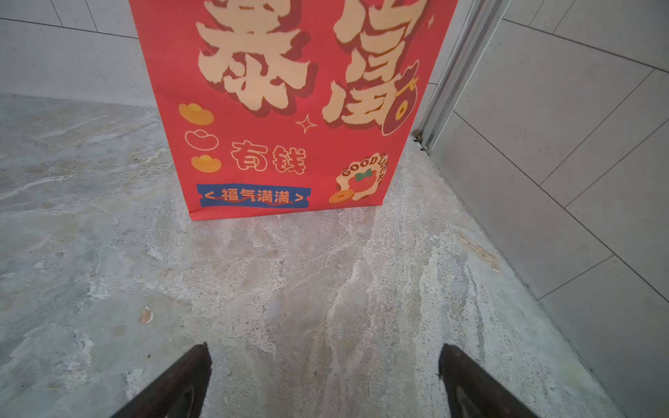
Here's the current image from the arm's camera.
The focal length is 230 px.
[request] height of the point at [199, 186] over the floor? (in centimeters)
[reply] 4.1 cm
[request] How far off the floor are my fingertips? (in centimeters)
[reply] 7.9 cm
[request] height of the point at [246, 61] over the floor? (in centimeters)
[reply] 13.3 cm
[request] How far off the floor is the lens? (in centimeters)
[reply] 18.1 cm
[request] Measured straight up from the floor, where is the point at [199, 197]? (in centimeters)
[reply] 3.0 cm
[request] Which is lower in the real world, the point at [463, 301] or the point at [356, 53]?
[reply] the point at [463, 301]
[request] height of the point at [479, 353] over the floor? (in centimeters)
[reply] 0.0 cm
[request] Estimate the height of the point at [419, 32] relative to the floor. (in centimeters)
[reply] 16.0 cm
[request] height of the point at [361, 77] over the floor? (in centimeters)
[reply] 13.2 cm
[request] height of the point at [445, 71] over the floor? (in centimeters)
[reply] 9.6 cm
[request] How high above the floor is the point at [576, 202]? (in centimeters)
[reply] 6.5 cm
